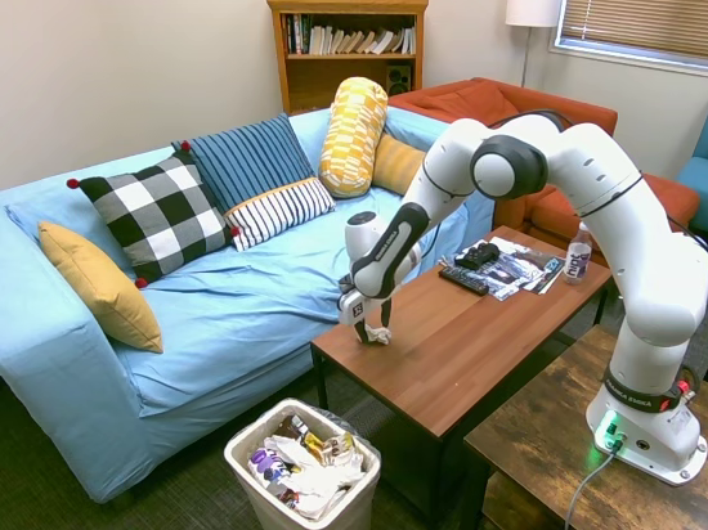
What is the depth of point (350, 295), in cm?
119.7
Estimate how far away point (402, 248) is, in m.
0.991
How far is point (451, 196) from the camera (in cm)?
93.7
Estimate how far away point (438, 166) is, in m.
0.909
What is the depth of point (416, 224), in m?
0.954
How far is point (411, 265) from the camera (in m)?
1.108
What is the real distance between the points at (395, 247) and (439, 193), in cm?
13.9
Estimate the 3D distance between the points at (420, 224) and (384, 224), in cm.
19.4
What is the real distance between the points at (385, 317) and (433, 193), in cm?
49.2
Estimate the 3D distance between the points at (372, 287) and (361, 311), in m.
0.190
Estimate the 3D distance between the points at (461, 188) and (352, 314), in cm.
44.0
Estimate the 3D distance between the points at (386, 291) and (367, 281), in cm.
4.5
